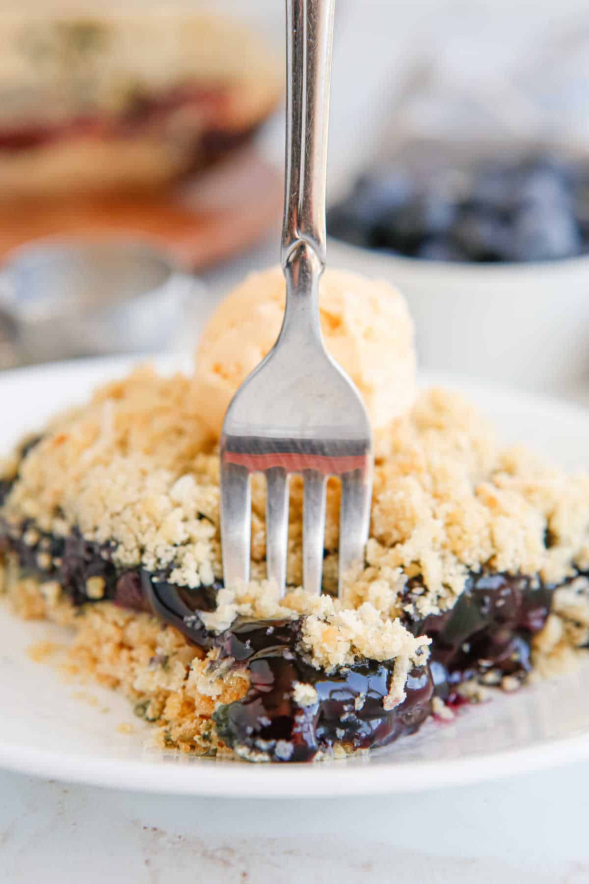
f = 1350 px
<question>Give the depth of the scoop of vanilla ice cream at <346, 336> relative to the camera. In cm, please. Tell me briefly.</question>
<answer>Approximately 28.2 cm.</answer>
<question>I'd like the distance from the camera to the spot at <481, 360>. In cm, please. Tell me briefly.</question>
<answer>That's 42.3 cm.</answer>
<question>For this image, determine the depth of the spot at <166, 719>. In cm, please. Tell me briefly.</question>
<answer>Its depth is about 25.6 cm.</answer>
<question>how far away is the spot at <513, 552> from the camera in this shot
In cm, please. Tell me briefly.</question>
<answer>It's 27.0 cm away.</answer>
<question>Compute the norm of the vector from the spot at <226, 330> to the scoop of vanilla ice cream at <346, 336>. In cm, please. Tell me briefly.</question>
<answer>About 2.7 cm.</answer>
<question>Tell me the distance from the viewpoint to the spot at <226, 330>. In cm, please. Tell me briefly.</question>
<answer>It's roughly 29.2 cm from the lens.</answer>
